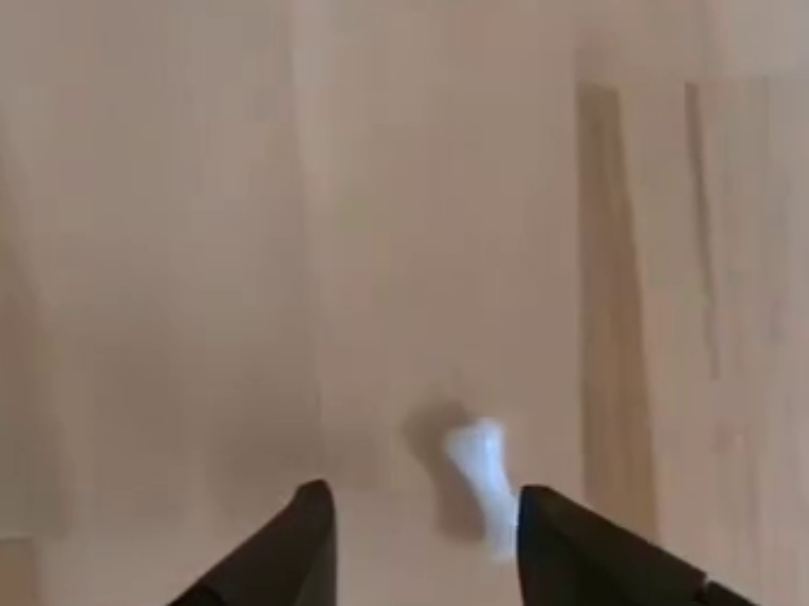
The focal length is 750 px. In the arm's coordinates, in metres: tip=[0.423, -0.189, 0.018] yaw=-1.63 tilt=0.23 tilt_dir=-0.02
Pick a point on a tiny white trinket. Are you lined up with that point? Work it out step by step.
Tiny white trinket: at (480, 478)
Going straight down, the gripper lands at: (428, 478)
Gap right in the image ≈ 0.009 m
Gap up in the image ≈ 0.001 m
Image right, in the arm's axes = (cos(yaw), sin(yaw)) = (cos(-1.63), sin(-1.63)) = (-0.059, -0.998)
Image up, in the arm's axes = (-sin(yaw), cos(yaw)) = (0.998, -0.059)
Move = gap right × image right + gap up × image up = 0.009 × (-0.059, -0.998) + 0.001 × (0.998, -0.059) = (0.000, -0.009) m
Target = tip + move = (0.423, -0.189) + (0.000, -0.009) = (0.423, -0.198) m
Length of the move = √(0.000² + (-0.009)²) = 0.009 m
Lined up (within 0.02 m)? 0.009 < 0.02, so yes
